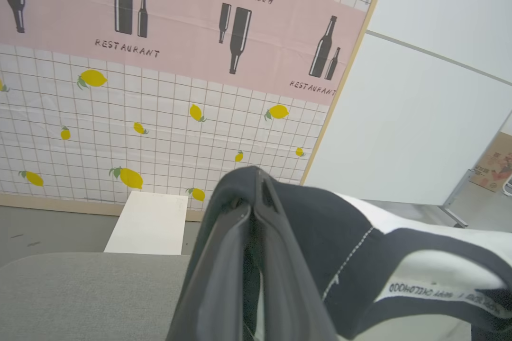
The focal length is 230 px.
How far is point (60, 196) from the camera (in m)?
0.838
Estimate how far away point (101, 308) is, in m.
0.335
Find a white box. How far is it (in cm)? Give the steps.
Location: (148, 222)
Edges: (117, 221), (184, 228)
Span in the image = √((184 − 117)² + (228 − 221)²) = 67 px
True span ≈ 21.8 cm
Depth = focal length × true span ÷ span in the image = 230 × 21.8 ÷ 67 = 74.8 cm
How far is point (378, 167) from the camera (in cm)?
126.1
